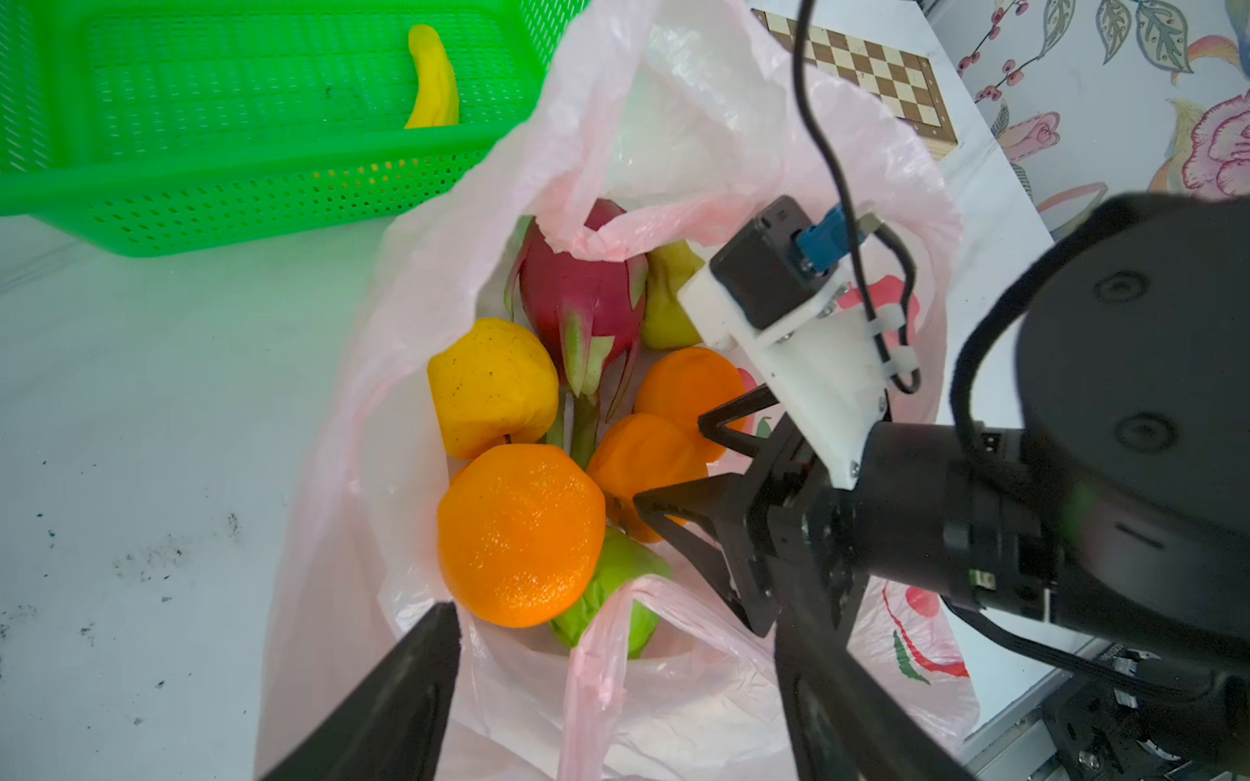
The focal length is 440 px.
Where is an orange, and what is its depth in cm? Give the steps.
Position in the image: (523, 527)
Edge pixels: (438, 535), (604, 535)
Span in the image = 604 − 438 = 166 px
Physical span ≈ 7.0 cm
Depth = focal length × physical span ÷ span in the image = 440 × 7.0 ÷ 166 = 18.6 cm
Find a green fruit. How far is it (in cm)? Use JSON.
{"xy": [627, 560], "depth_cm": 23.1}
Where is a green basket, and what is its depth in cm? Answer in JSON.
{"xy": [202, 123], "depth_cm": 29.5}
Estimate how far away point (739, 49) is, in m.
0.15
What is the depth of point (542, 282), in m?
0.26
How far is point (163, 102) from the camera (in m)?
0.29
